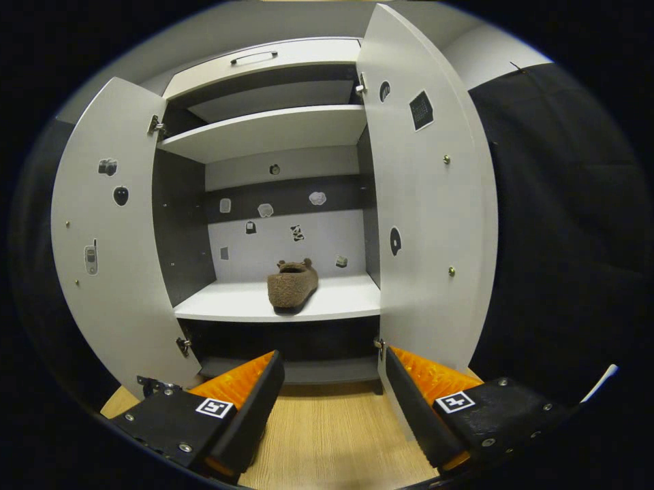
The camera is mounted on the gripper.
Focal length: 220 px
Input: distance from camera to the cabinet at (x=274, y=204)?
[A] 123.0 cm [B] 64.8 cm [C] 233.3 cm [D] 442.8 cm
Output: [B]
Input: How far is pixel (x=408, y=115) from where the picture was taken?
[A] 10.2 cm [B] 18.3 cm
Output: [B]
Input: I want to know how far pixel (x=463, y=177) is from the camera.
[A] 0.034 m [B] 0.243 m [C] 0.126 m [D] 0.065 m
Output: [C]
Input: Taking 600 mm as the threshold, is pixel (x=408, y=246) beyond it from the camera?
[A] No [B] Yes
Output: [A]
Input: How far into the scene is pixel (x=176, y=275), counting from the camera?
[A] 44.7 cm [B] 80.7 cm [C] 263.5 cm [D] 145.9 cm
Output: [A]
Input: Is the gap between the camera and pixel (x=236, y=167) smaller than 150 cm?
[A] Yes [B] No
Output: [A]
